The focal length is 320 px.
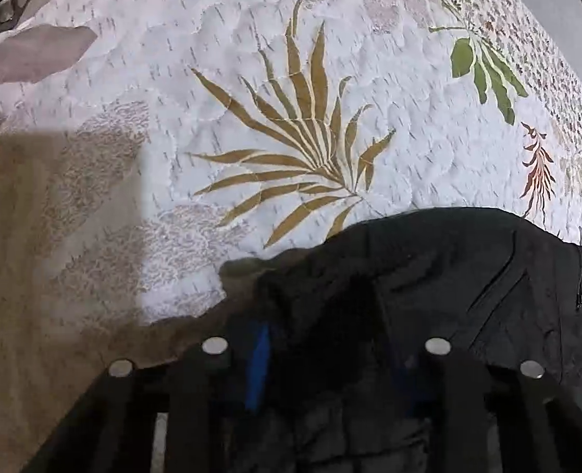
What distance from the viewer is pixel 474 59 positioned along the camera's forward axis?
182 mm

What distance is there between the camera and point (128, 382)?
0.067m

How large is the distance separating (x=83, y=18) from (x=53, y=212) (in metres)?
0.077

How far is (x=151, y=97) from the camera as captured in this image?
0.322 feet

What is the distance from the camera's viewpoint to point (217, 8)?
0.354 feet

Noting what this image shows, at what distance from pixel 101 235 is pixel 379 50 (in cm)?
15.4

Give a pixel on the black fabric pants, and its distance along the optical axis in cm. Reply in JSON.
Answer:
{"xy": [481, 278], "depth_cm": 15.2}

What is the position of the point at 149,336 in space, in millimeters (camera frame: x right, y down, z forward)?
(-48, 34, 97)

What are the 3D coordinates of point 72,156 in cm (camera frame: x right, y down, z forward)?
(-7.5, -2.5, 8.7)

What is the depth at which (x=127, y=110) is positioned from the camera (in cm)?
9.5

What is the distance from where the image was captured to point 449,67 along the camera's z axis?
166 millimetres

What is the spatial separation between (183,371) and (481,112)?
0.728 feet

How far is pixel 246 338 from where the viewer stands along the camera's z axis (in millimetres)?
87

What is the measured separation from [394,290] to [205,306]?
79mm

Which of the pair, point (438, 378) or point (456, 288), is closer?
point (438, 378)

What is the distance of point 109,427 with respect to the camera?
5.2cm

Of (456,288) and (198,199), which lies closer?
(198,199)

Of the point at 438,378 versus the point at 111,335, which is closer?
the point at 438,378
